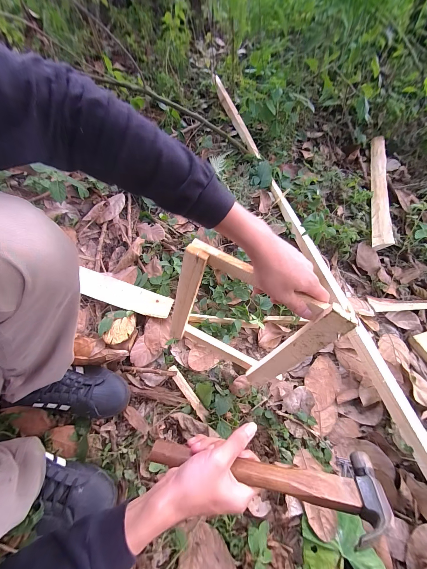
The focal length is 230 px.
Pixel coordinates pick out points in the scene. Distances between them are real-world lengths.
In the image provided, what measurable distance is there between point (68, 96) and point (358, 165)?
1.098 metres

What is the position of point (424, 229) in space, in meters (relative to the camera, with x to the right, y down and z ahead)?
(0.578, -0.152, 0.632)

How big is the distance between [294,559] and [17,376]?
577 mm

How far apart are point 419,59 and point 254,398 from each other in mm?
1977

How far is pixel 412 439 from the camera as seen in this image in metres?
0.476

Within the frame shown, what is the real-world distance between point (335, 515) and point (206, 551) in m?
0.241

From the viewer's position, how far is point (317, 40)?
0.807 metres

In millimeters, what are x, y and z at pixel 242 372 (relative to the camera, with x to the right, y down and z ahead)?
(71, 214, 571)

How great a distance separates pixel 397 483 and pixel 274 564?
0.903 ft

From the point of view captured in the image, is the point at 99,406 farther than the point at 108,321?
No

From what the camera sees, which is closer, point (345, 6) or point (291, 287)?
point (291, 287)

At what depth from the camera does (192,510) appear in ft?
0.850

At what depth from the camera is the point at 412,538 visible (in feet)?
1.384

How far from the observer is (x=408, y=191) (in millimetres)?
887

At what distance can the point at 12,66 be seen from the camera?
180 millimetres

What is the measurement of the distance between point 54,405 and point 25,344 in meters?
0.274

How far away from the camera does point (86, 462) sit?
0.461 meters

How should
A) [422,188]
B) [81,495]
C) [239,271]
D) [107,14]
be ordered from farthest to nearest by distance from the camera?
[107,14] > [422,188] > [81,495] > [239,271]

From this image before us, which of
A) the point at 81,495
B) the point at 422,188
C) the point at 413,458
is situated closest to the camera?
the point at 81,495

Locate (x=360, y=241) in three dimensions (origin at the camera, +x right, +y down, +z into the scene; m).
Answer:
(0.475, -0.140, 0.750)

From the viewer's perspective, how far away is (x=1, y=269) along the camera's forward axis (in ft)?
0.620

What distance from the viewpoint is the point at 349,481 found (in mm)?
280

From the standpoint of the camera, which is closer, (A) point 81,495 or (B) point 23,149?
(B) point 23,149
